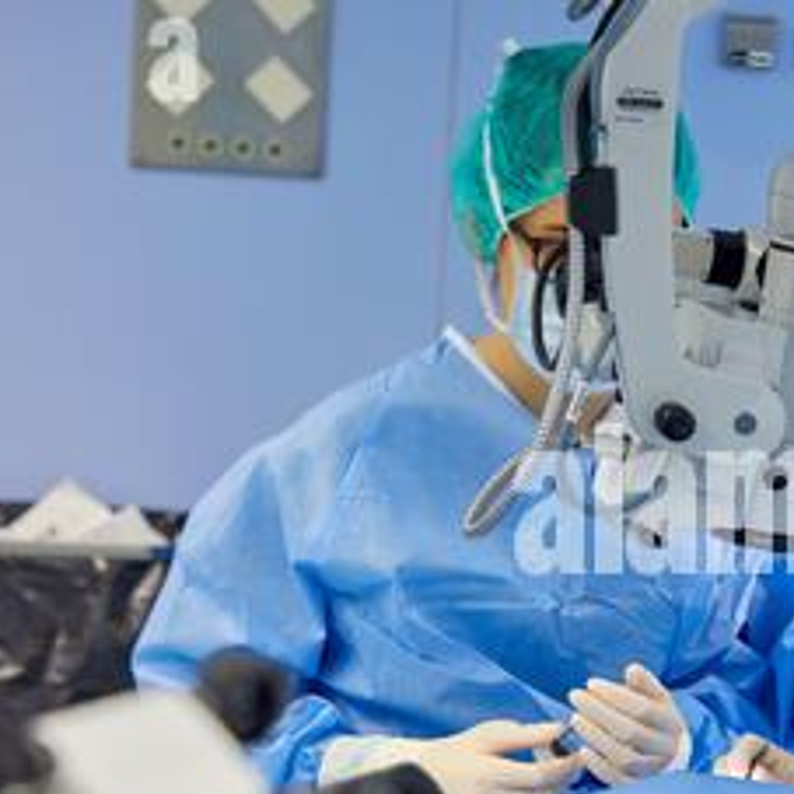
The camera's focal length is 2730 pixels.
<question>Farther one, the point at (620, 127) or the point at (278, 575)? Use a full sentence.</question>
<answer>For the point at (620, 127) versus the point at (278, 575), the deeper object is the point at (278, 575).</answer>
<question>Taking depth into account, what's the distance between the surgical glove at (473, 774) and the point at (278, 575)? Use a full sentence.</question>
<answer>The segment joining the surgical glove at (473, 774) and the point at (278, 575) has a length of 0.31 metres.</answer>
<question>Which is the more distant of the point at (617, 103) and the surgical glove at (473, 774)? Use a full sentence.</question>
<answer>Between the point at (617, 103) and the surgical glove at (473, 774), the one lying at greater depth is the surgical glove at (473, 774).</answer>
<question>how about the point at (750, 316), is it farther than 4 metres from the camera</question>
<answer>No.</answer>
